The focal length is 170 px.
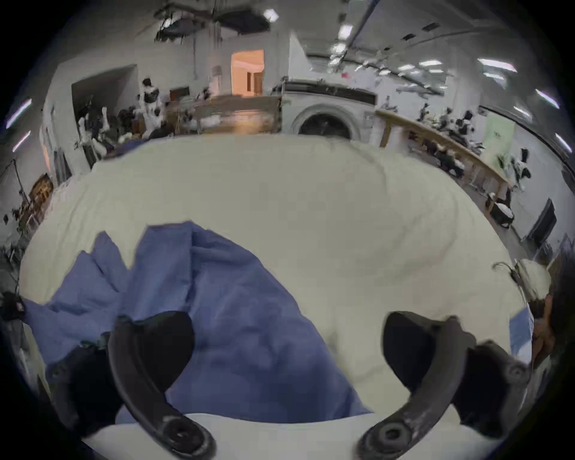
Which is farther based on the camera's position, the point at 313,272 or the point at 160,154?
the point at 160,154

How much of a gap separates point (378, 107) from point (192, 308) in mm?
1224

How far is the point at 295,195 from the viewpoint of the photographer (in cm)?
30.3

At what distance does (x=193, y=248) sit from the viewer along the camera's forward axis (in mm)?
182

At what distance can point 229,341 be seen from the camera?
4.98 inches

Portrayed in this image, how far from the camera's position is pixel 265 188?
12.49 inches

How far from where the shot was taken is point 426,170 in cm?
50.0

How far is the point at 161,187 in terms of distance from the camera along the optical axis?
1.067ft

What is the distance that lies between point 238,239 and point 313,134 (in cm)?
103.6

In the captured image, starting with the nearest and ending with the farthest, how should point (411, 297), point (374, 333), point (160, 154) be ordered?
point (374, 333) → point (411, 297) → point (160, 154)

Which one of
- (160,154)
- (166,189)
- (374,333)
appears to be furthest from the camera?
(160,154)

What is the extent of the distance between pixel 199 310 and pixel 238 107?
135.3 centimetres

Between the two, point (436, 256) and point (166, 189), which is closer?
point (436, 256)

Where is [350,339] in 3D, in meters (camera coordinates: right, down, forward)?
(0.062, 0.108, 0.138)

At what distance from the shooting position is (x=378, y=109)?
0.767 metres

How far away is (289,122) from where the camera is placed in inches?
37.40

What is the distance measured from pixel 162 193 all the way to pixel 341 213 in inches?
14.69

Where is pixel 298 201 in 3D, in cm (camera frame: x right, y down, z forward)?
(1.9, -5.0, 29.1)

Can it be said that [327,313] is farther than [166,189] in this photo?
No

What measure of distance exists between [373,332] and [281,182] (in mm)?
299

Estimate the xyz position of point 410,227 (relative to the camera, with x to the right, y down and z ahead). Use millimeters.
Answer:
(221, -5, 256)

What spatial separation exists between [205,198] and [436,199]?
569 mm

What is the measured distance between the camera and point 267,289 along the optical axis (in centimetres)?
16.4
